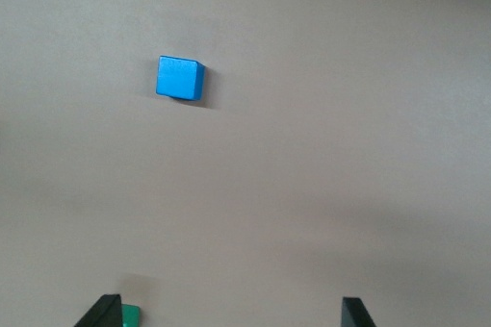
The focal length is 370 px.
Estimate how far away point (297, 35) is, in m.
0.504
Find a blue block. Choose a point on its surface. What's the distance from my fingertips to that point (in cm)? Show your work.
Where the fingertips would meet: pixel (235, 306), depth ≈ 16.4 cm
Blue block: pixel (179, 75), depth ≈ 47.4 cm
Ahead = object depth − fingertip depth = 47.4 − 16.4 = 31.0 cm
Right of the fingertips ≈ -9.2 cm
Down from the fingertips ≈ -18.1 cm
Straight-line distance = √(ahead² + right² + down²) = √(31.0² + (-9.2)² + (-18.1)²) = 37.1 cm
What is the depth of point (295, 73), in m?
0.513
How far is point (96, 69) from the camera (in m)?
0.521
